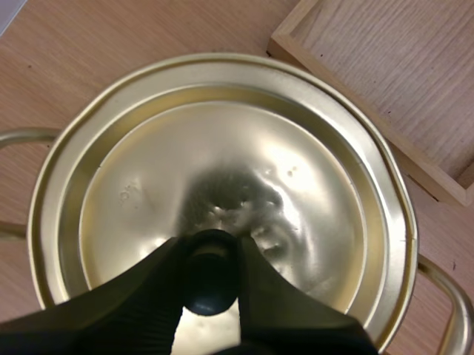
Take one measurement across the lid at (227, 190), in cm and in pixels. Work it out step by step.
Physical size ≈ 16.3 cm
Opposite edges: (43, 167), (412, 214)
Apparent size = √((412 - 43)² + (214 - 167)²) = 372 px
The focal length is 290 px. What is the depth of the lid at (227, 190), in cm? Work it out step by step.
Depth = focal length × physical size / apparent size = 290 × 16.3 / 372 = 12.7 cm
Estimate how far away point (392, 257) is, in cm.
12.6
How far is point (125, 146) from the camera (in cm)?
13.5
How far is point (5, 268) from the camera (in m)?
0.21
